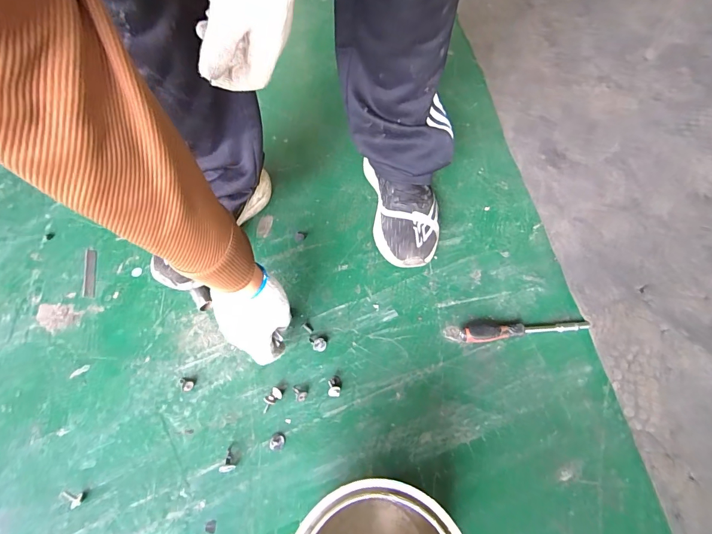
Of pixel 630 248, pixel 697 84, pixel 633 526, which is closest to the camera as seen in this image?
pixel 633 526

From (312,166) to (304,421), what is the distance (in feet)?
1.543

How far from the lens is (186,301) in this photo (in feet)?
1.946

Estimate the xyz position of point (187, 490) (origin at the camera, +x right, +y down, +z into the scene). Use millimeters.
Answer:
(-212, 282, 464)

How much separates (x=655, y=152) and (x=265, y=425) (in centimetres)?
83.4

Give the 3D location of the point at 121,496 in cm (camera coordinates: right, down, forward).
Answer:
(-29.7, 29.0, 46.6)

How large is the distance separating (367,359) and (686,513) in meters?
0.401

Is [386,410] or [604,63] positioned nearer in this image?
[386,410]

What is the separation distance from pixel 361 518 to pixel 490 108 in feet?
2.564

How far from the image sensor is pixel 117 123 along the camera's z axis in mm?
239

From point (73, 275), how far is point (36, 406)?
0.215 metres

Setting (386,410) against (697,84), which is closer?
(386,410)

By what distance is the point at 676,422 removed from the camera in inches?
18.26

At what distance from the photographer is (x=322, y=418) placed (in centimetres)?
50.0

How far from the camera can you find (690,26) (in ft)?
2.950

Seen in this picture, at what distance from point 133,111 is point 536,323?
1.830 feet

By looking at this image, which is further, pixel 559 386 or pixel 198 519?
pixel 559 386

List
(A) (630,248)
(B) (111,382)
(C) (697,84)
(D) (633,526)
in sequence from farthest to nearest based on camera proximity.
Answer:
1. (C) (697,84)
2. (A) (630,248)
3. (B) (111,382)
4. (D) (633,526)

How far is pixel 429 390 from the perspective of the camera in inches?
20.15

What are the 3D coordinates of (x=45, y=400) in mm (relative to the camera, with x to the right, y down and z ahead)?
(-449, 192, 531)

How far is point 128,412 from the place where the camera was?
515mm

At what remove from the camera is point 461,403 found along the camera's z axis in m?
0.503

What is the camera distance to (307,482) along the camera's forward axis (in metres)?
0.465
